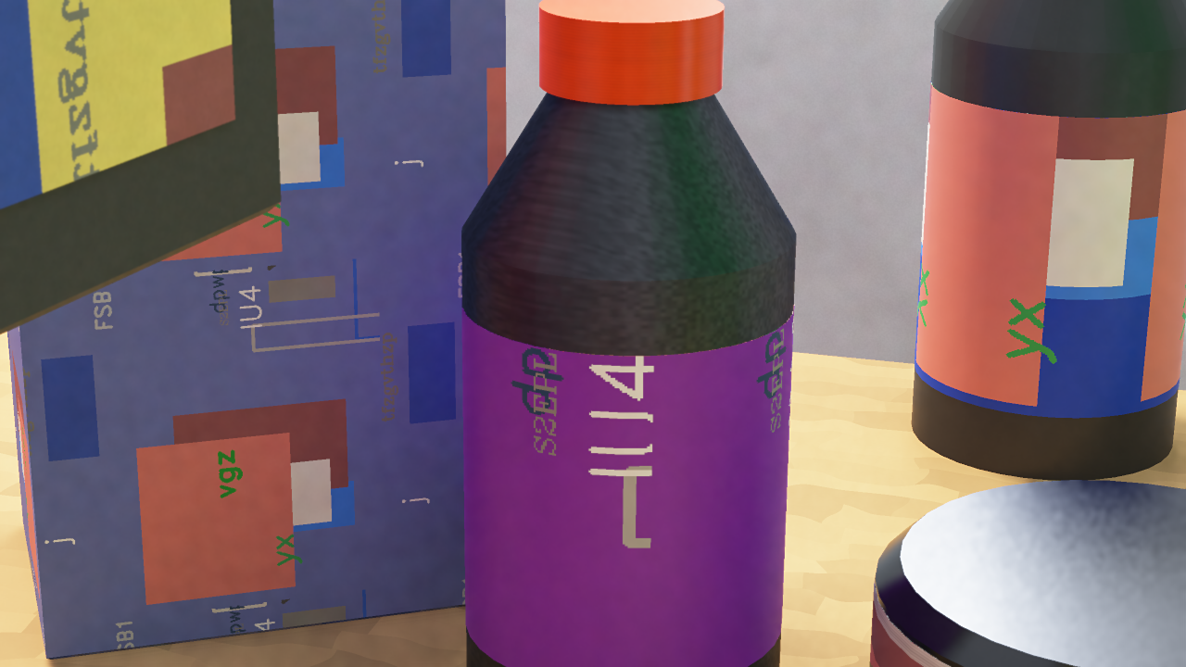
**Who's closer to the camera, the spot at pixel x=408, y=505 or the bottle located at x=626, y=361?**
the bottle located at x=626, y=361

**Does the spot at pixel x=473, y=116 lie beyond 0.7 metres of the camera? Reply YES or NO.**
NO

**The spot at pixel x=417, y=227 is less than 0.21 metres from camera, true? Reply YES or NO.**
NO

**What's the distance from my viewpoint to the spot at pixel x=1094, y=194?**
0.468 metres

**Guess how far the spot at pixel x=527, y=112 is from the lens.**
0.948 metres

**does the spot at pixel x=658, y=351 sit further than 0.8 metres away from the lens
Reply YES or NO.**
NO

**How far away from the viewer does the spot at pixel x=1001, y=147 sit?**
0.472 metres

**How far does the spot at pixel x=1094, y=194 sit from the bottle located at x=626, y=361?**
0.164 metres

